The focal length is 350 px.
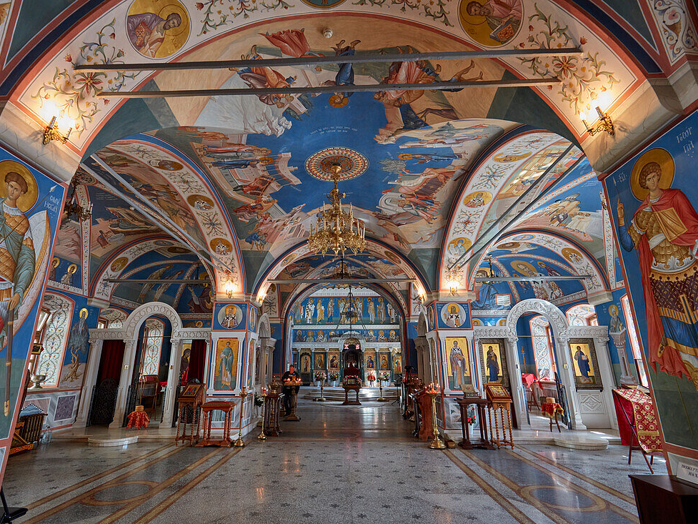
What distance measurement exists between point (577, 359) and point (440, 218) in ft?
22.0

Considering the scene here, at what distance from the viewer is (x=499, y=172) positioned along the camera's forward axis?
7.86 meters

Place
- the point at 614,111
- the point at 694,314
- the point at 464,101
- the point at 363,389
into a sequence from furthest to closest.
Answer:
the point at 363,389 > the point at 464,101 > the point at 614,111 > the point at 694,314

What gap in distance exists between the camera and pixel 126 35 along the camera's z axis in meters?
3.63

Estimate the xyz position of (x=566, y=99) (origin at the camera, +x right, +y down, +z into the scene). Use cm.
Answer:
(242, -183, 402)

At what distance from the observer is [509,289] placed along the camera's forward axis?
17835 mm

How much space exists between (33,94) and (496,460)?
9.48 metres

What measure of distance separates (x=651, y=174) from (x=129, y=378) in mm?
13151

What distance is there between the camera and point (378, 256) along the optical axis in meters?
14.2

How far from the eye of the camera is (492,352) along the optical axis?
14366 mm

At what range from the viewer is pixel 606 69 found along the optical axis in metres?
3.52

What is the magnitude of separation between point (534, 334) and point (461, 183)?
42.0 ft

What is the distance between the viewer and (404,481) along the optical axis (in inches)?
233

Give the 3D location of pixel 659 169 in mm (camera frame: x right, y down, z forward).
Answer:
(2646, -788, 3107)

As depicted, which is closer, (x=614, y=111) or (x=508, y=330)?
(x=614, y=111)

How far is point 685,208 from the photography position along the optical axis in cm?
289

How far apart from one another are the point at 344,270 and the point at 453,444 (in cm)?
885

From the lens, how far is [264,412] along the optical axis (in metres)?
10.2

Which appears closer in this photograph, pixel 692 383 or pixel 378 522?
pixel 692 383

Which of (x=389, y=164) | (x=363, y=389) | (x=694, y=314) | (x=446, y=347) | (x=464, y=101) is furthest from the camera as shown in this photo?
(x=363, y=389)

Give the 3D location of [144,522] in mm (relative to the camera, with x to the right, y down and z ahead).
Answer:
(-2492, 3171, 4102)

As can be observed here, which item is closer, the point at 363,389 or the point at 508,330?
the point at 508,330

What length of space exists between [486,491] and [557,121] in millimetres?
5344
